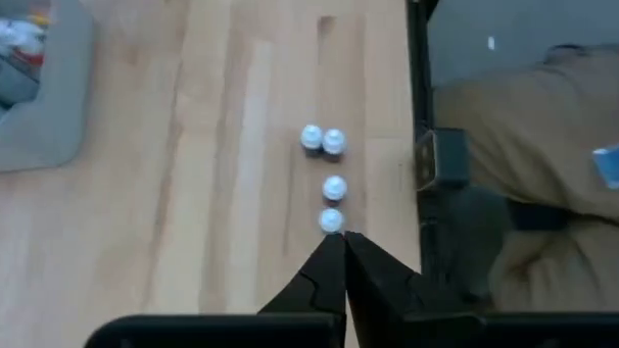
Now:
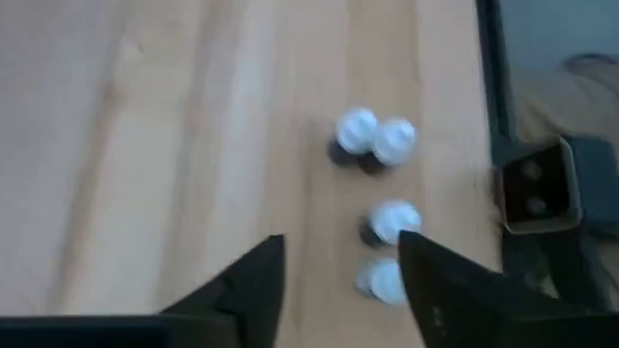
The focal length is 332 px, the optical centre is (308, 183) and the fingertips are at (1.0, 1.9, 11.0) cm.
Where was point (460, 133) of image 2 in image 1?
[392, 129]
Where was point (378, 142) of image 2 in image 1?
[324, 143]
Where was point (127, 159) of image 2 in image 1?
[186, 165]
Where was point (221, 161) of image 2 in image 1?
[238, 162]
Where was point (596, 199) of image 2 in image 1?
[449, 168]
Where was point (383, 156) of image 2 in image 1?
[329, 151]
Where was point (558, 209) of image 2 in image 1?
[431, 175]
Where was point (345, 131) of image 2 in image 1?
[304, 138]
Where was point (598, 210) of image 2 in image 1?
[449, 175]
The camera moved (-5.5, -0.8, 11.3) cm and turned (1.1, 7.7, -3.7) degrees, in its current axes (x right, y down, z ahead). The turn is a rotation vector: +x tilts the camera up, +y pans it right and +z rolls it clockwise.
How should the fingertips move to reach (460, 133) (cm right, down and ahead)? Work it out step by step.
In image 1: (392, 129)
Lens distortion: small
With the camera's turn undone = (392, 129) rotated by (-1.1, -7.7, 3.7) degrees = (349, 141)
Disparity in x = 349 - 460 = -111 px
Pixels from centre = 349 - 308 = 41 px
Depth = (focal length * move right - pixels from centre * move ahead) / disparity = (332 * (-5.5) - 41 * 11.3) / (-111) = (-1826 - 463.3) / (-111) = -2289.3 / (-111) = 20.6 cm
Right of the camera = (x - centre x) * depth / focal length = (460 - 308) * 20.6 / 332 = 9.4 cm
Down from the camera = (y - centre y) * depth / focal length = (133 - 183) * 20.6 / 332 = -3.1 cm
Offset = (right, down, depth) - fingertips = (9.4, -3.1, 20.6) - (1.0, 1.9, 11.0) = (8.4, -5.0, 9.6) cm
Is that point where the fingertips would close? no
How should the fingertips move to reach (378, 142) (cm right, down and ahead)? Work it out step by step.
In image 1: (324, 143)
Lens distortion: small
With the camera's turn undone = (324, 143) rotated by (-1.1, -7.7, 3.7) degrees = (282, 149)
Disparity in x = 282 - 378 = -96 px
Pixels from centre = 282 - 308 = -26 px
Depth = (focal length * move right - pixels from centre * move ahead) / disparity = (332 * (-5.5) - (-26) * 11.3) / (-96) = (-1826 - (-293.8)) / (-96) = -1532.2 / (-96) = 16.0 cm
Right of the camera = (x - centre x) * depth / focal length = (378 - 308) * 16.0 / 332 = 3.4 cm
Down from the camera = (y - centre y) * depth / focal length = (142 - 183) * 16.0 / 332 = -2.0 cm
Offset = (right, down, depth) - fingertips = (3.4, -2.0, 16.0) - (1.0, 1.9, 11.0) = (2.4, -3.9, 5.0) cm
Is that point where the fingertips would close? no
